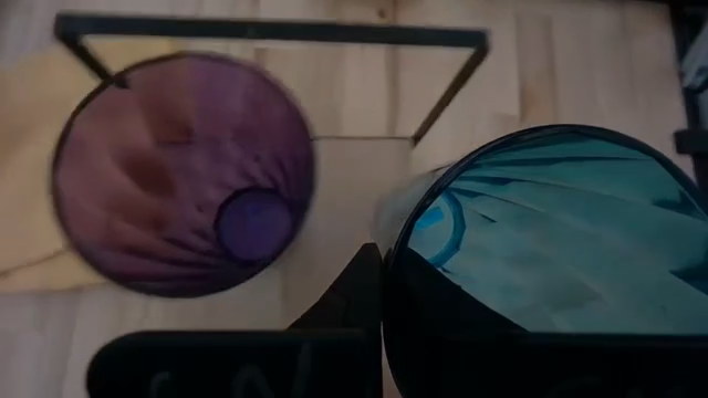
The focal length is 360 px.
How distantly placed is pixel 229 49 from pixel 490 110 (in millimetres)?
270

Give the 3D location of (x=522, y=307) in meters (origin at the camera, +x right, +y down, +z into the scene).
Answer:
(0.066, 0.042, 0.141)

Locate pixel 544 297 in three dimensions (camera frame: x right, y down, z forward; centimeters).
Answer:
(7.3, 3.7, 13.8)

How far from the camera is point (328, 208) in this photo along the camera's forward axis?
0.287 metres

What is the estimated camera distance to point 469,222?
14.5 centimetres

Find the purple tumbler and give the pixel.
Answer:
(181,171)

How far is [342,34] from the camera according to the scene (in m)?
0.170

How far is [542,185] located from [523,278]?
3.9 cm

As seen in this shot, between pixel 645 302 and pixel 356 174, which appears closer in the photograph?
pixel 645 302

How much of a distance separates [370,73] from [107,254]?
30.2cm

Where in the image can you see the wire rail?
(266, 31)

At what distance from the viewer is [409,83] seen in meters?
0.364

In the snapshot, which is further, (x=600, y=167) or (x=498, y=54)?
(x=498, y=54)

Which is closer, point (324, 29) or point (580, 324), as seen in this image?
point (580, 324)

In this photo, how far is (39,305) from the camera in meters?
0.282

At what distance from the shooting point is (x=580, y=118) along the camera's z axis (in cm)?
38.1

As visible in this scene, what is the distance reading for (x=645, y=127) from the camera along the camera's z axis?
0.389 meters

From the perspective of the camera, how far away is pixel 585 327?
12.6 centimetres

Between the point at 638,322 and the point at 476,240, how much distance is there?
0.189ft
